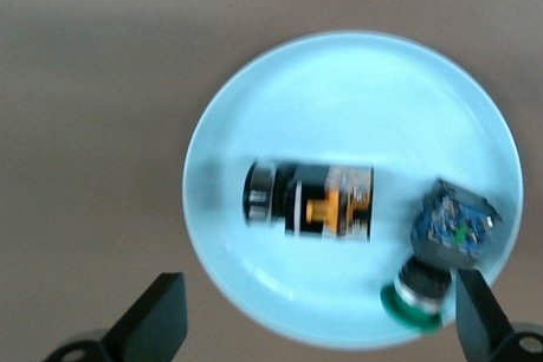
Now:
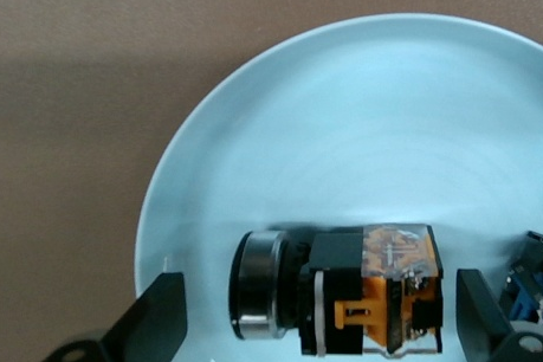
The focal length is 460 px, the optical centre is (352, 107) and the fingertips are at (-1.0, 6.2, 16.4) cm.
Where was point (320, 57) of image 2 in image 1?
[310, 54]
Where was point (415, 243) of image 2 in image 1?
[361, 177]
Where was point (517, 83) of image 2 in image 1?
[437, 82]
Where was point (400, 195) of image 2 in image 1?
[356, 146]
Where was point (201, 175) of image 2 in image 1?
[228, 123]
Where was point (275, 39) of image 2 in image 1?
[282, 39]
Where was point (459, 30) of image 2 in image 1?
[400, 45]
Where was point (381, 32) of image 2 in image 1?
[351, 42]
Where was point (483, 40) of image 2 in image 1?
[415, 53]
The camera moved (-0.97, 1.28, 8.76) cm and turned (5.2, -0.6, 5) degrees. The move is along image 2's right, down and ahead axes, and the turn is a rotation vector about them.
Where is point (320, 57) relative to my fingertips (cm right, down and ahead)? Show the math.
Match in image 1: (310, 54)
Lens distortion: small
Corrected for the turn = (310, 54) rotated by (-5.2, 0.6, -5) degrees = (312, 100)
Disparity in y = 100 − 57 = 43 px
Pixels from centre = 100 − 107 = -7 px
Depth = (focal length × move down − pixels from centre × move ahead) / disparity = (460 × 1.28 − (-7) × 8.76) / 43 = (588.8 − (-61.32)) / 43 = 650.12 / 43 = 15.1 cm
Right of the camera = (x − centre x) × depth / focal length = (320 − 352) × 15.1 / 460 = -1.1 cm
Down from the camera = (y − centre y) × depth / focal length = (57 − 107) × 15.1 / 460 = -1.6 cm
Offset = (right, down, depth) − fingertips = (-1.1, -1.6, 15.1) − (-1.0, 6.2, 16.4) = (-0.1, -7.8, -1.3) cm
Between the fingers? no
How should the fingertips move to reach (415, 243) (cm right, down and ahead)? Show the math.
Match in image 1: (361, 177)
Lens distortion: small
Corrected for the turn = (361, 177) rotated by (-5.2, 0.6, -5) degrees = (374, 219)
Disparity in x = 374 − 415 = -41 px
Pixels from centre = 374 − 352 = 22 px
Depth = (focal length × move right − pixels from centre × move ahead) / disparity = (460 × (-0.97) − 22 × 8.76) / (-41) = (-446.2 − 192.72) / (-41) = -638.92 / (-41) = 15.6 cm
Right of the camera = (x − centre x) × depth / focal length = (415 − 352) × 15.6 / 460 = 2.1 cm
Down from the camera = (y − centre y) × depth / focal length = (243 − 107) × 15.6 / 460 = 4.6 cm
Offset = (right, down, depth) − fingertips = (2.1, 4.6, 15.6) − (-1.0, 6.2, 16.4) = (3.1, -1.6, -0.8) cm
Between the fingers? maybe
